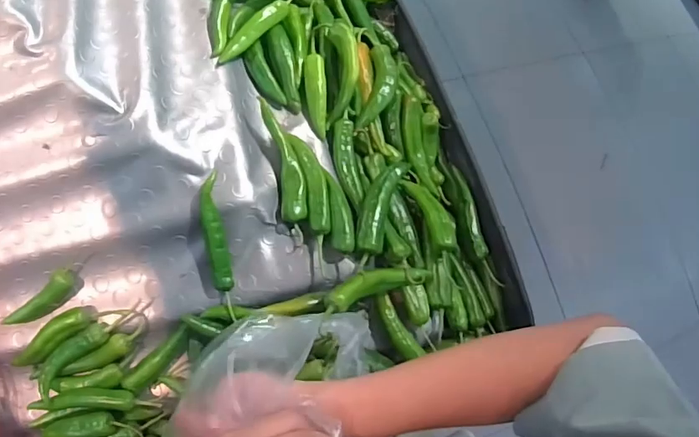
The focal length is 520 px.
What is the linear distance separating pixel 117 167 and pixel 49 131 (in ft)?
0.321

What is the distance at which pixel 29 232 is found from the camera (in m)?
0.543

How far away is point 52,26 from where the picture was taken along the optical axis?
52.8 centimetres

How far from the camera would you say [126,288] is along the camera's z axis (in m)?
0.581

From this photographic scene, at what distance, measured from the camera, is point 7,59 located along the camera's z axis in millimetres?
509

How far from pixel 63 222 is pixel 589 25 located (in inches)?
87.94

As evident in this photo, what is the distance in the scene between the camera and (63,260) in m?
0.558

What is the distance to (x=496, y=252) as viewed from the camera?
2.312ft

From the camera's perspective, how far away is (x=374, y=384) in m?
0.369

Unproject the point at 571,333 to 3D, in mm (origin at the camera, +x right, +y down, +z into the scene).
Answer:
(171, 90, 365)

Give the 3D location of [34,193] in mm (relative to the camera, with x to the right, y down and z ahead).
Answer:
(-374, -25, 533)

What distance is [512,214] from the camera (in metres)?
1.779

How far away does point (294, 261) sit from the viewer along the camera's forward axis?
0.622m

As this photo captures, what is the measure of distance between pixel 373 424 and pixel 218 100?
1.430ft

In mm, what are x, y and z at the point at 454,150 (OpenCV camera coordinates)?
(156, -98, 747)
